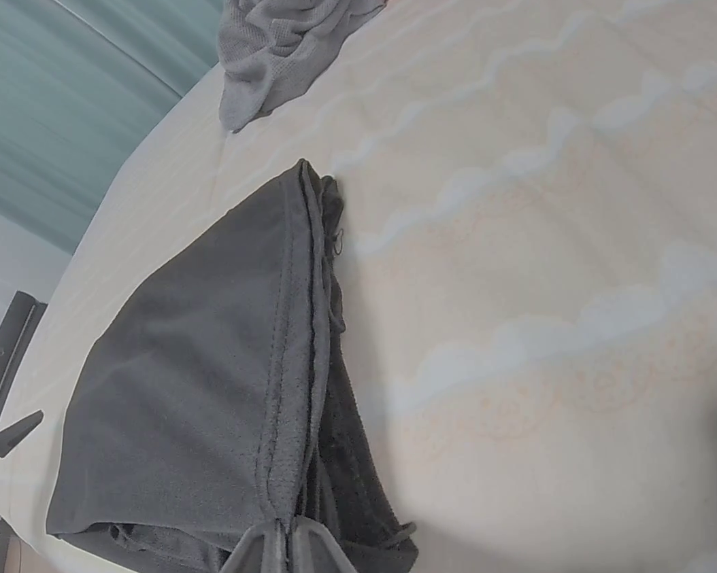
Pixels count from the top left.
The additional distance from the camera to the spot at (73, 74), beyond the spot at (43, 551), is 1024 mm.
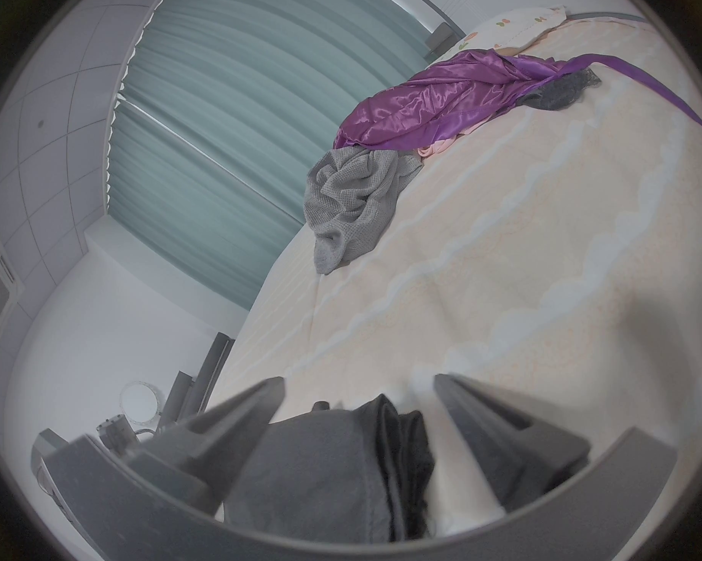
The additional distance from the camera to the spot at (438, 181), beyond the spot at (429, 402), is 112 mm.
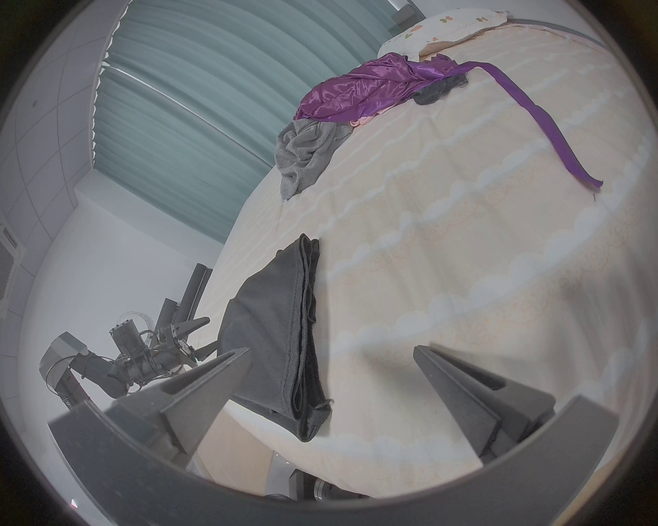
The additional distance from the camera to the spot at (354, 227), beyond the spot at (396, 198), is 27 mm.
